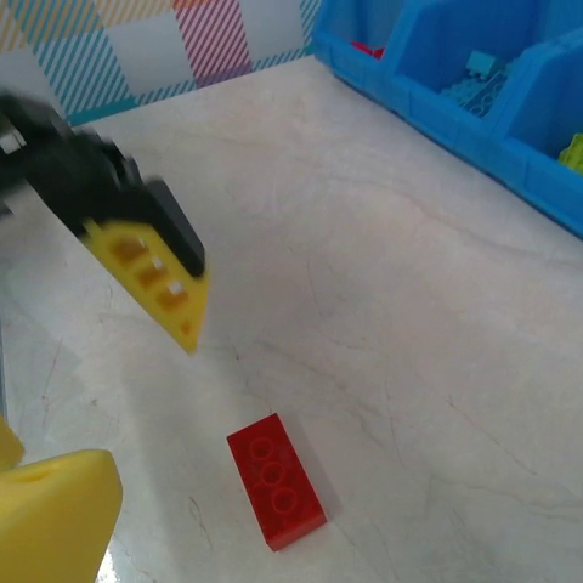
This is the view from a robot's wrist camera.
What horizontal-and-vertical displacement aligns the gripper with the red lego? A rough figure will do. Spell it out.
Four centimetres left and thirteen centimetres down
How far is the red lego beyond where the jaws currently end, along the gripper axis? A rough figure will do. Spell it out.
Twelve centimetres
